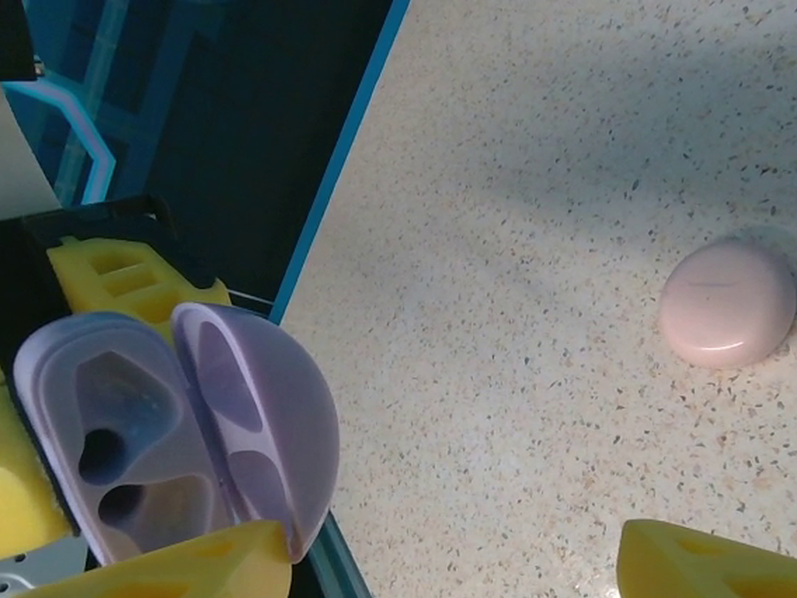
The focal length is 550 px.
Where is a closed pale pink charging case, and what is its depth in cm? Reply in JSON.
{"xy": [727, 302], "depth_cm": 19.8}
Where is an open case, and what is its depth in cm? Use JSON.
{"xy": [134, 435], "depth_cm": 8.6}
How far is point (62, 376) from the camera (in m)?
0.078
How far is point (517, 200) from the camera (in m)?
0.342
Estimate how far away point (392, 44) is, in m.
0.585
